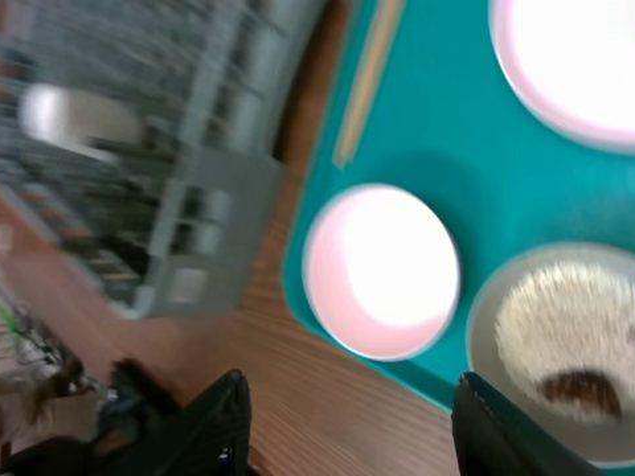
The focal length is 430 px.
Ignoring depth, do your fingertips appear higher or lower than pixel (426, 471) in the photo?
higher
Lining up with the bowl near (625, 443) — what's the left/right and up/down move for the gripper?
15.0 centimetres right; 12.8 centimetres down
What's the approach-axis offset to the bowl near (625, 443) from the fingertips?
9.4 centimetres
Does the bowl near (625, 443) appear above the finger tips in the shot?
no
